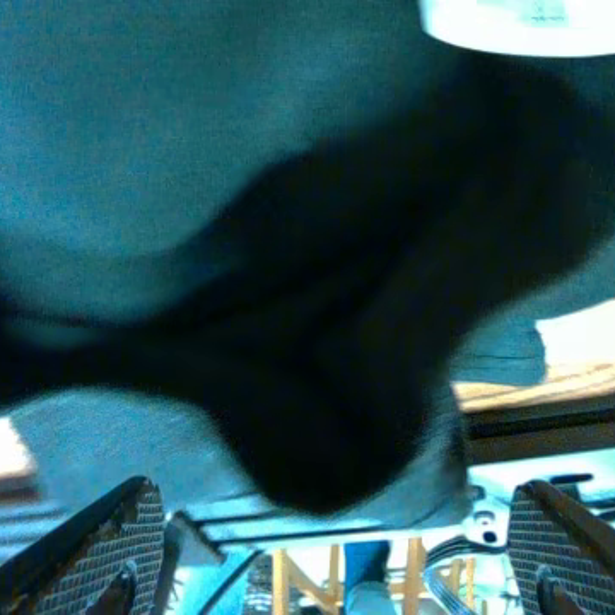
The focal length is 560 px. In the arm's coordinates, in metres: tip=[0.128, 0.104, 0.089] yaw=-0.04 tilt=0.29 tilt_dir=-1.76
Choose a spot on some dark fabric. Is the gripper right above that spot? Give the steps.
Dark fabric: at (376, 221)
Where the gripper would land: (349, 225)
Gap right in the picture ≈ 0.008 m
Gap up in the picture ≈ 0.001 m
Picture right, in the arm's axes = (cos(yaw), sin(yaw)) = (cos(-0.04), sin(-0.04)) = (0.999, -0.040)
Picture up, in the arm's axes = (-sin(yaw), cos(yaw)) = (0.040, 0.999)
Move = gap right * picture right + gap up * picture up = 0.008 * (0.999, -0.040) + 0.001 * (0.040, 0.999) = (0.008, 0.001) m
Target = tip + move = (0.128, 0.104) + (0.008, 0.001) = (0.136, 0.105) m
Length of the move = sqrt(0.008^2 + 0.001^2) = 0.008 m
Lined up (within 0.02 m)? 0.008 < 0.02, so yes
